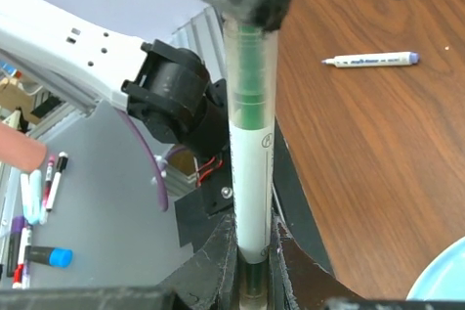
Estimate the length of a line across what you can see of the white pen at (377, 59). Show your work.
Real size ≈ 11.2 cm
Endpoints: (321, 61), (418, 58)
Apparent size = √((418 - 321)² + (61 - 58)²) = 97 px
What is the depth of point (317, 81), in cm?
46.3
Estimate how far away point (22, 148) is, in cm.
70.4
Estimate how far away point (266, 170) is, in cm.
9.7
